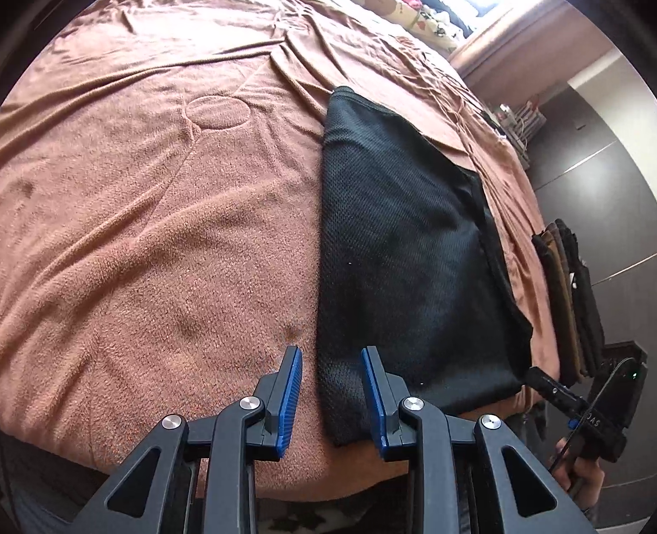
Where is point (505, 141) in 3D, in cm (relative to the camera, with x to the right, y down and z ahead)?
(51.3, -37.8, 56.9)

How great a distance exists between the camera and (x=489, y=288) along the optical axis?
23.1 cm

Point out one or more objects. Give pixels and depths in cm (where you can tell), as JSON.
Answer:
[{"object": "black mesh garment", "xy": [404, 245]}, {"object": "brown bedspread", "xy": [156, 202], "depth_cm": 12.5}, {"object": "dark wardrobe", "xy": [603, 181]}]

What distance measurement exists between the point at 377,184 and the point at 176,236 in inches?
6.13

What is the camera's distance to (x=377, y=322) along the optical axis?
15.6 cm

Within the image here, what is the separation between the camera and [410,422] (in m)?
0.07

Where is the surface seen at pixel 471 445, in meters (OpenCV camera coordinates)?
(0.044, 0.054, 0.057)

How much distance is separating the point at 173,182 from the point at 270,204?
65 mm

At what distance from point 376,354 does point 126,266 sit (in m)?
0.13

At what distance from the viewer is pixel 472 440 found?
0.190ft

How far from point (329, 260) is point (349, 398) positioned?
3.16 inches

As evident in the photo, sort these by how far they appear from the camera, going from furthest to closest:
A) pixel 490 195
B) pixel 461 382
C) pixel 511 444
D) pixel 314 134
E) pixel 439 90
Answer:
1. pixel 439 90
2. pixel 490 195
3. pixel 314 134
4. pixel 461 382
5. pixel 511 444

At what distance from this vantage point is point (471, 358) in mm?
184

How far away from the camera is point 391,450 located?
0.06 m

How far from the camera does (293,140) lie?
7.70 inches

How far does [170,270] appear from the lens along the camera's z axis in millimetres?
115

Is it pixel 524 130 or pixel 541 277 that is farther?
pixel 524 130

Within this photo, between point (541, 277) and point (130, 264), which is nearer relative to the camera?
point (130, 264)
